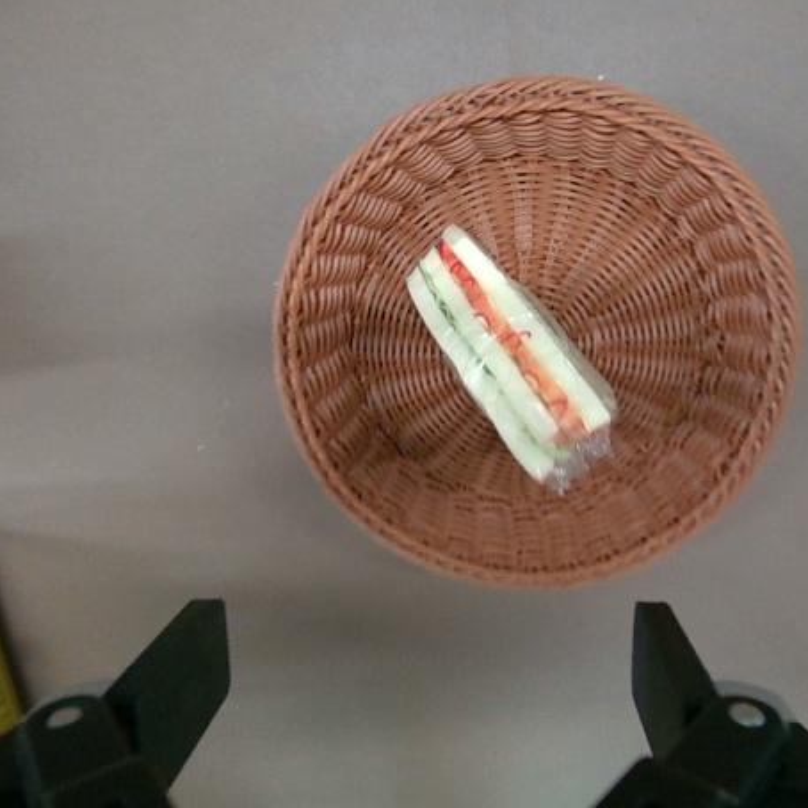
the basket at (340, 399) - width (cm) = 28.9
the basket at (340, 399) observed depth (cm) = 42.2
